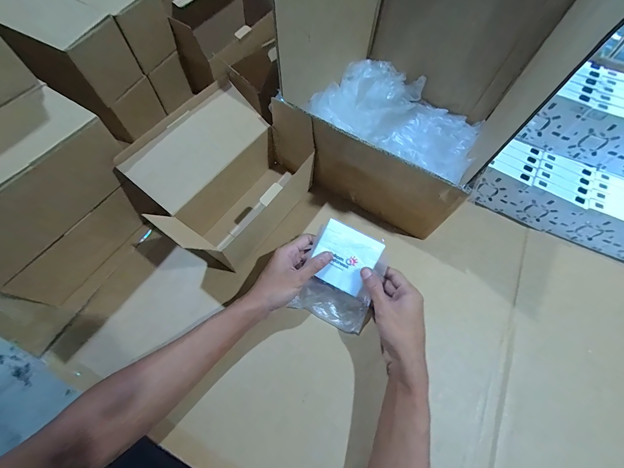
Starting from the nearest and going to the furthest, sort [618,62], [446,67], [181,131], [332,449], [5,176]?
[5,176]
[332,449]
[181,131]
[446,67]
[618,62]

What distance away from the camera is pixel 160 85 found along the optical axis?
1.717 feet

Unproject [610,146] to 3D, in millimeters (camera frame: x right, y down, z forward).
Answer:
(462, -135, 429)

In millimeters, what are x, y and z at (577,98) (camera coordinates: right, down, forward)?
(387, -198, 403)

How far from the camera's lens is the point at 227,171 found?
1.391 ft

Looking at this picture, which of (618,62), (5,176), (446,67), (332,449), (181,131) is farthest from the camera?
(618,62)

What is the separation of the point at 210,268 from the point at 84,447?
24.1cm

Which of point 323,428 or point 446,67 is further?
point 446,67

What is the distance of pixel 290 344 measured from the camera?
0.404 metres

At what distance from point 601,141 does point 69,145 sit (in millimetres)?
727

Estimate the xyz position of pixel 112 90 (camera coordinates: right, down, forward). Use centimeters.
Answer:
(-32.2, -23.1, 44.6)

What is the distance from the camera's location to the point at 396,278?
396 mm

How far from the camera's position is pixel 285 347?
40.2 centimetres

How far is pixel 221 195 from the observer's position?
0.447 metres

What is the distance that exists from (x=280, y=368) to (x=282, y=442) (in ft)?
0.280

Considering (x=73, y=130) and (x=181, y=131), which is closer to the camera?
(x=73, y=130)

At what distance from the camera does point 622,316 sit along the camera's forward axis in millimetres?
453

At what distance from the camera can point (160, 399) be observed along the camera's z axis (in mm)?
321

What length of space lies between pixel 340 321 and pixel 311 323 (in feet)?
0.142

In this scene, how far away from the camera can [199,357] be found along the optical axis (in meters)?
0.342

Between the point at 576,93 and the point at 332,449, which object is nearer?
the point at 332,449

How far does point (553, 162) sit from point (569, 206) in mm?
79

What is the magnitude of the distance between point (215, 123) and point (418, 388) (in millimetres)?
448
